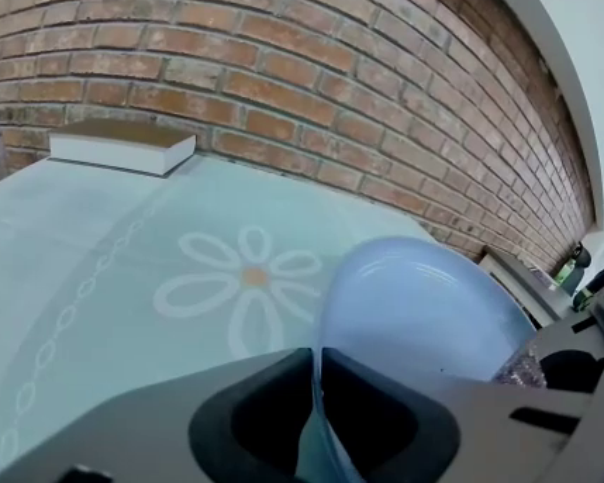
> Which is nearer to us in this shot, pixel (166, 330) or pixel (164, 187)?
It looks like pixel (166, 330) is nearer.
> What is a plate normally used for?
It is normally used for holding or serving food.
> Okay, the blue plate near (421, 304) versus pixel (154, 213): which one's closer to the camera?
The blue plate near (421, 304) is in front.
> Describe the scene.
A gripper with dark fingertips is at the rim of a light blue plate on a table. The table has a pale green cover with a white flower design, and a white box-like object with a brownish top sits at the far edge. Behind it is a brick wall, which looks curved in the wide-angle view.
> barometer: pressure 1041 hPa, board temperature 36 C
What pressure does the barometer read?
1041 hPa
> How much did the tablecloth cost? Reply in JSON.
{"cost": null, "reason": "The price can't be told from the photo."}
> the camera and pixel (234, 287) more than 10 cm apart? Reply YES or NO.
YES.
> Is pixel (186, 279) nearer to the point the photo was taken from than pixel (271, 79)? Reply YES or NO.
YES.
